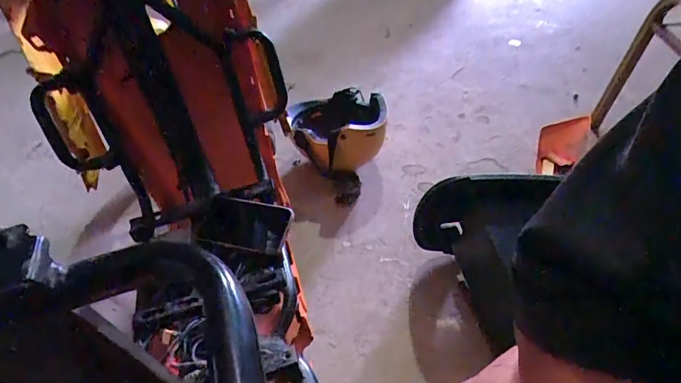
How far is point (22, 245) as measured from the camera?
0.18 meters

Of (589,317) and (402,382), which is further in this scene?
(402,382)

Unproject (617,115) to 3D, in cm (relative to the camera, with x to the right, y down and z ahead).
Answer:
(70.2, -19.3, 109.9)

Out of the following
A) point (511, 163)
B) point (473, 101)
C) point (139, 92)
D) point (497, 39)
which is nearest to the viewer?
point (139, 92)

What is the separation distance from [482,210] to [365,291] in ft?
0.89

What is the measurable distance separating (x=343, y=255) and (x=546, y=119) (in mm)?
710

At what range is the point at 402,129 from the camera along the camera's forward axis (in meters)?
1.18

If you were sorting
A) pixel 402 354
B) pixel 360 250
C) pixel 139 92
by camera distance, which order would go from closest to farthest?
pixel 139 92 < pixel 402 354 < pixel 360 250

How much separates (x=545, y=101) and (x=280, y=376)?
1.06 meters

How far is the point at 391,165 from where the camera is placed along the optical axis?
1.06m

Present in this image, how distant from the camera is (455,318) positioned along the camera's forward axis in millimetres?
786

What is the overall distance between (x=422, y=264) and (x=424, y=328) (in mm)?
135

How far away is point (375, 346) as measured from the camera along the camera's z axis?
0.76 meters

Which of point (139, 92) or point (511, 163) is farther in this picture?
point (511, 163)

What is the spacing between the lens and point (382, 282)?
0.85 meters

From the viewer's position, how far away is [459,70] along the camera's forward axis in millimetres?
1279

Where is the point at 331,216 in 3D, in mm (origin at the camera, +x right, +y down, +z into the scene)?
(-21, 56, 983)

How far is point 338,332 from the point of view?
0.78 m

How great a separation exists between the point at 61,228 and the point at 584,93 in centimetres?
144.0

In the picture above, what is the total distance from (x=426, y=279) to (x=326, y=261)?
202 millimetres

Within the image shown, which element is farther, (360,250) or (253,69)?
(360,250)

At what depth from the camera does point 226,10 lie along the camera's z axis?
23.77 inches

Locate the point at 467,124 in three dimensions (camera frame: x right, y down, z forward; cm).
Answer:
(34.0, -17.8, 116.1)
